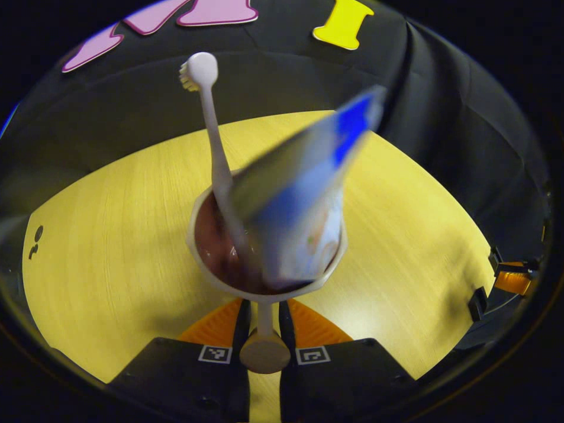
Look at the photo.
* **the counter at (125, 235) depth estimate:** 21.1 cm.
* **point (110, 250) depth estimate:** 19.1 cm.
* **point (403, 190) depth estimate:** 32.9 cm.
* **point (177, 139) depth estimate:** 36.3 cm.
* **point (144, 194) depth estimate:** 26.2 cm.
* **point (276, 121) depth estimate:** 43.0 cm.
